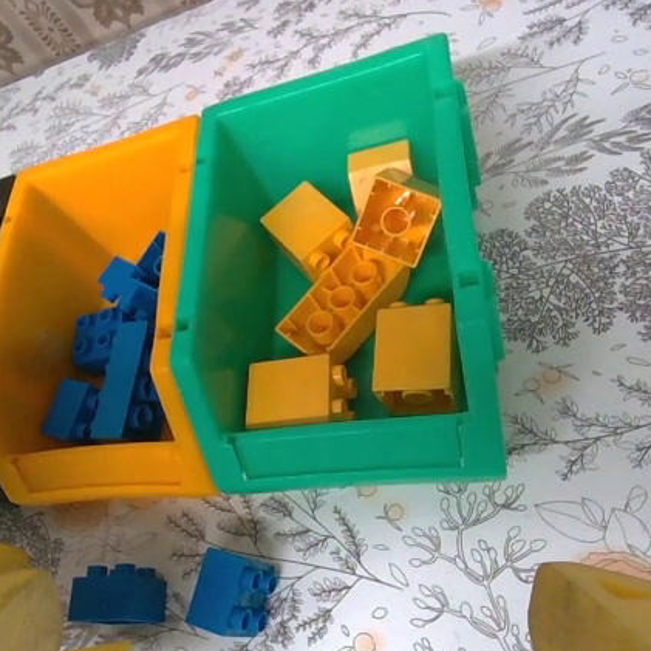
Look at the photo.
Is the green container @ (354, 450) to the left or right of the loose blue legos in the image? Right.
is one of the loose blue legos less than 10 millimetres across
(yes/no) No.
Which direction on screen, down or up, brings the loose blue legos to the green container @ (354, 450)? Up.
